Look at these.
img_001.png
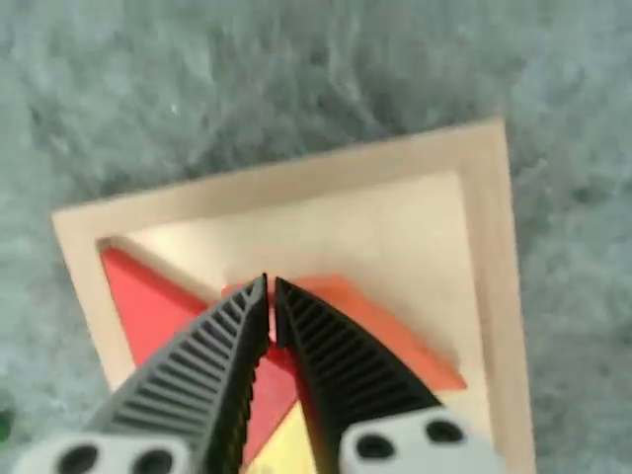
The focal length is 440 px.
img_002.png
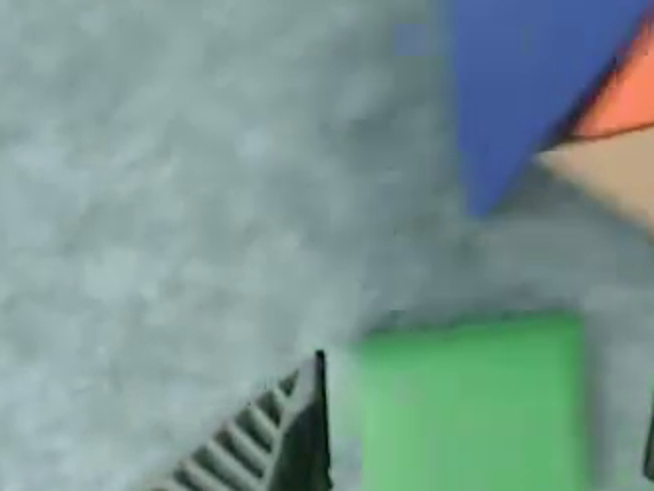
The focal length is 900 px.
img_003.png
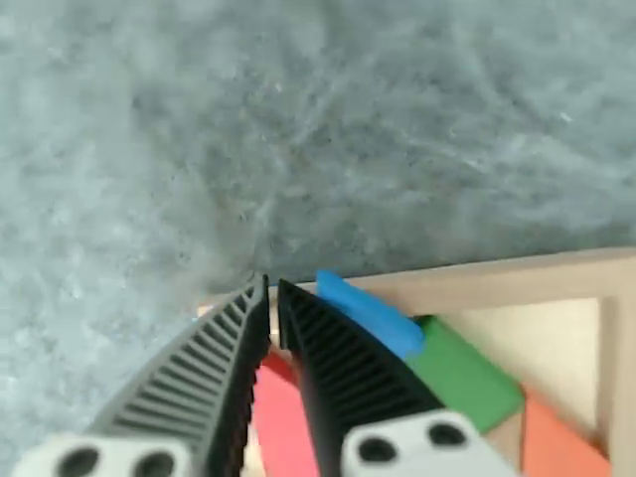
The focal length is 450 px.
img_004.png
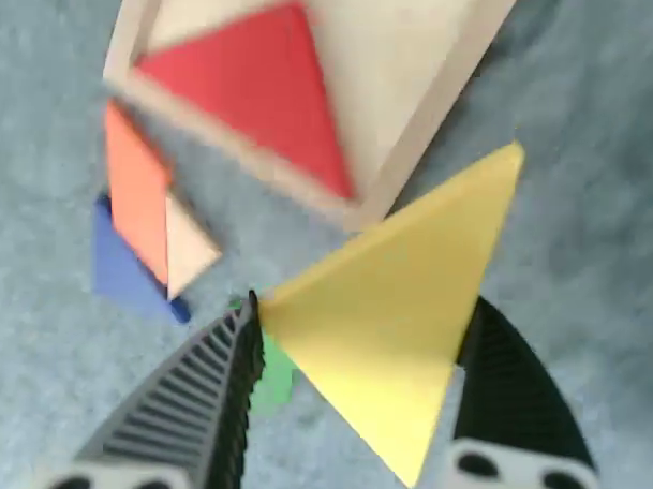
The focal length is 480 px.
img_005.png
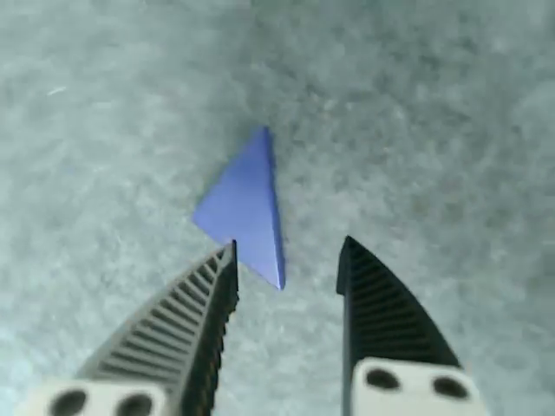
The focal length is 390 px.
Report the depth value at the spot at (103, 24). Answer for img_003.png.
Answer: Somewhere near 12 cm.
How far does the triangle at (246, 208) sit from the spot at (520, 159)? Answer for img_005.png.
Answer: Somewhere around 10 cm.
